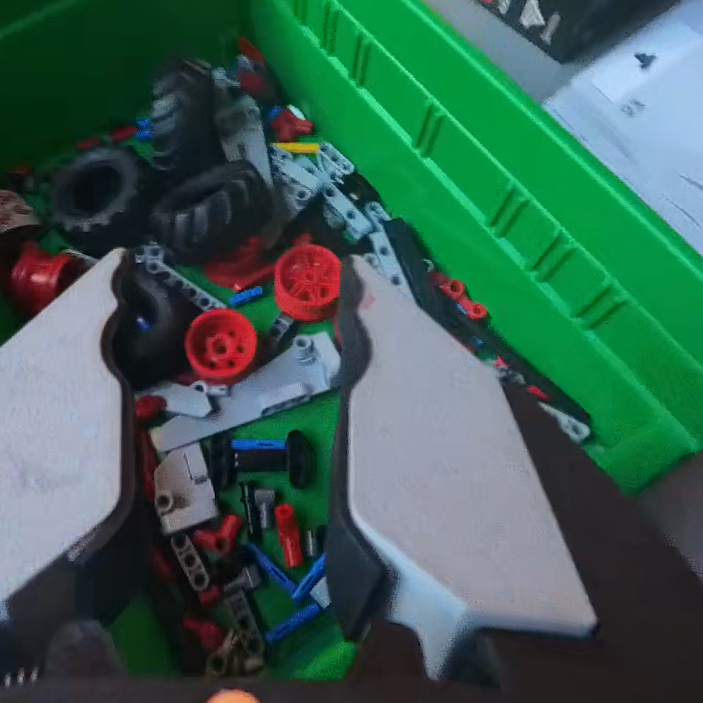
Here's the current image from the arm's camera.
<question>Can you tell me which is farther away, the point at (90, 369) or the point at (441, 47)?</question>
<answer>The point at (441, 47).</answer>
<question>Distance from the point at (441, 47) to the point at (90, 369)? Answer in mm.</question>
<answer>Approximately 186 millimeters.</answer>
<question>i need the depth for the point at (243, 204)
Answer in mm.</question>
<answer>Approximately 246 millimeters.</answer>
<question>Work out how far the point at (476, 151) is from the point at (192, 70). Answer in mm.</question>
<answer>Approximately 131 millimeters.</answer>
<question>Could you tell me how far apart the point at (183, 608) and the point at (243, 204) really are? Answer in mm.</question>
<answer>Approximately 164 millimeters.</answer>
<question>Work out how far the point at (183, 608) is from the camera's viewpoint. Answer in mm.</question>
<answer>Approximately 230 millimeters.</answer>
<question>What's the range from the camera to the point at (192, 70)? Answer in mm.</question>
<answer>Approximately 255 millimeters.</answer>
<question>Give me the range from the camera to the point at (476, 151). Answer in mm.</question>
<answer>Approximately 234 millimeters.</answer>
